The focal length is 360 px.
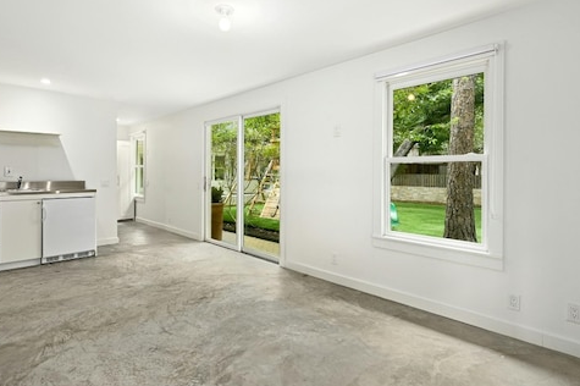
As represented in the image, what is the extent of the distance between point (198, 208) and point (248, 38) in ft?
12.5

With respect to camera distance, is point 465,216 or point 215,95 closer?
point 465,216

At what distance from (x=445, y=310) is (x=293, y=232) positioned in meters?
2.02

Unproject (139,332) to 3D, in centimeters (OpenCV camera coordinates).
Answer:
(-116, 107, 281)

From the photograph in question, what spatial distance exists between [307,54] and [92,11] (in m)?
2.02

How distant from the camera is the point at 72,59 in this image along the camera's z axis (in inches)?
152

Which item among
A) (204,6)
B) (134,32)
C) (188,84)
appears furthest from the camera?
(188,84)

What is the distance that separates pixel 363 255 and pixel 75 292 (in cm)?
299

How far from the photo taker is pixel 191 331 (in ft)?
9.35

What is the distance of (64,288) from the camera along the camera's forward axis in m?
3.78

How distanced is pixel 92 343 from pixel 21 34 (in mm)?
2796

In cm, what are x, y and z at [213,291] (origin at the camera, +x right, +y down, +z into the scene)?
(-81, 102, 381)

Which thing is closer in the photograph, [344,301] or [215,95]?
[344,301]

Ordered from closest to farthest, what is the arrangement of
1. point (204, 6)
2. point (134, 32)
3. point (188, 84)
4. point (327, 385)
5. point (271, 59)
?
1. point (327, 385)
2. point (204, 6)
3. point (134, 32)
4. point (271, 59)
5. point (188, 84)

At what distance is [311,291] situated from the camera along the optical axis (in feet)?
12.8

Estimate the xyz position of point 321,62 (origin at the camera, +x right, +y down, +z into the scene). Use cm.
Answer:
(35, -147, 404)

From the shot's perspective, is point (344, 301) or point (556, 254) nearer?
point (556, 254)

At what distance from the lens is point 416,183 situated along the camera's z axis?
11.6 ft

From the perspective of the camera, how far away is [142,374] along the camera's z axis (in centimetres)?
225

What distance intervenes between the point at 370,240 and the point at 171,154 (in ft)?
15.9

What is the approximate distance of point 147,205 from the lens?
8.26 metres

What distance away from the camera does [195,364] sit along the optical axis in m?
2.37

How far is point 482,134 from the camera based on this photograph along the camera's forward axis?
10.1 feet
